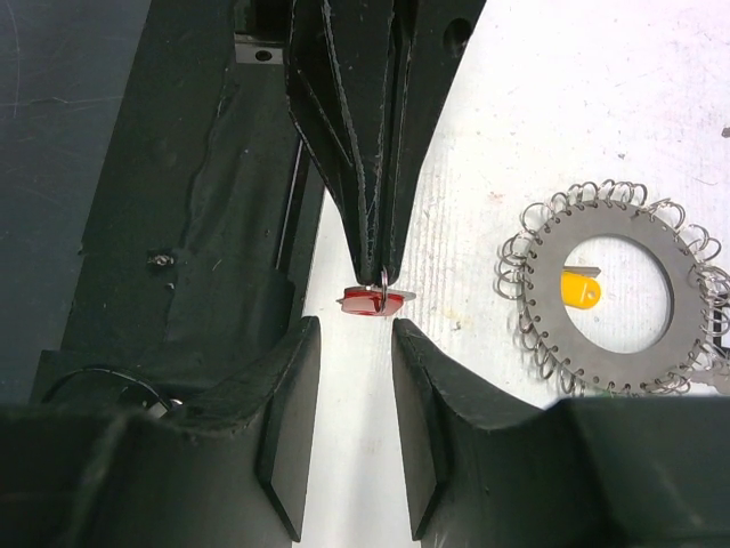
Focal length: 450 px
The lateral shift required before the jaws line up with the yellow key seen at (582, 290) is 6 inches to the right.
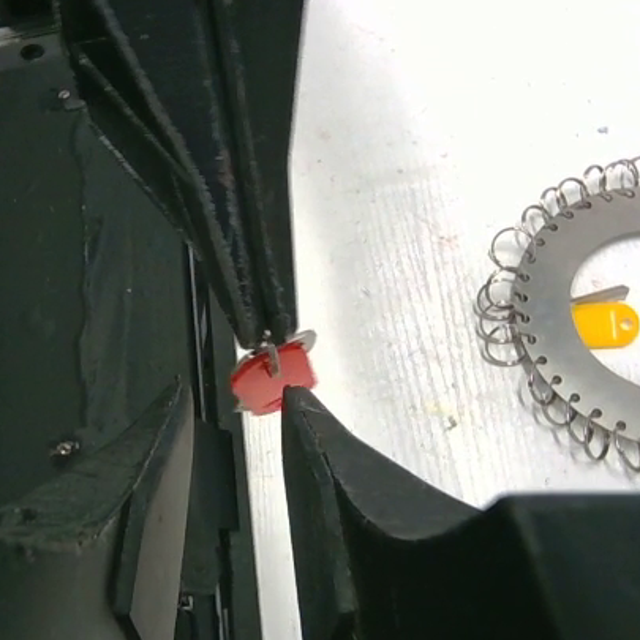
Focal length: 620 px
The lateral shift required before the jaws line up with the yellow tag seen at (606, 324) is 7 inches to the right.
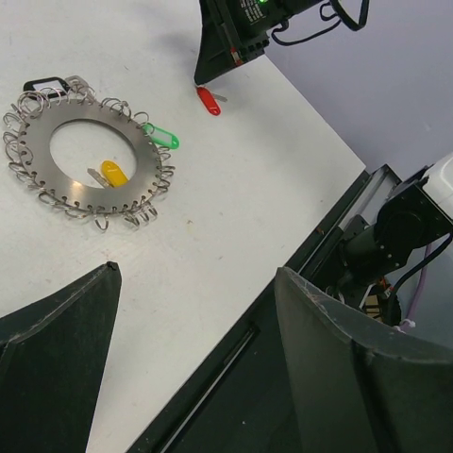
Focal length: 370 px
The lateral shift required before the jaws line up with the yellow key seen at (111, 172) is 4 inches to the left.
